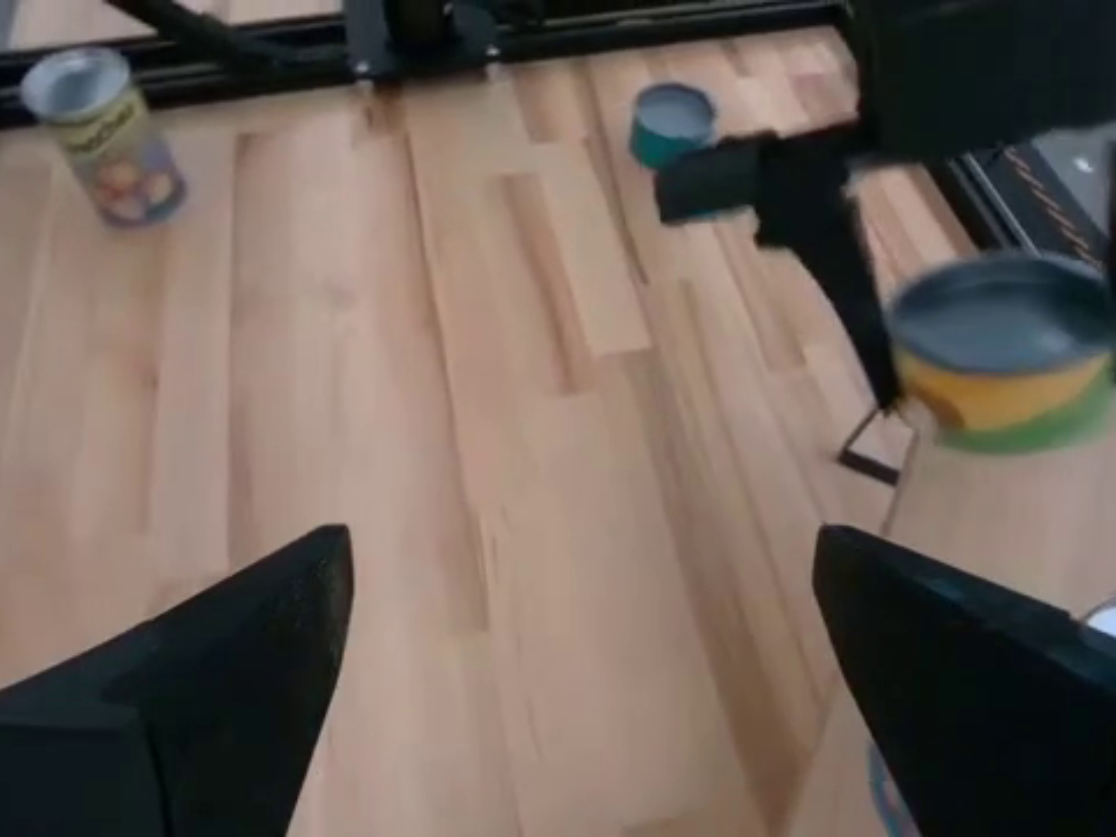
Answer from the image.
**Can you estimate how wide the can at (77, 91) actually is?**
6.2 centimeters or so.

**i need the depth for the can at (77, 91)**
Looks like 48.7 centimeters.

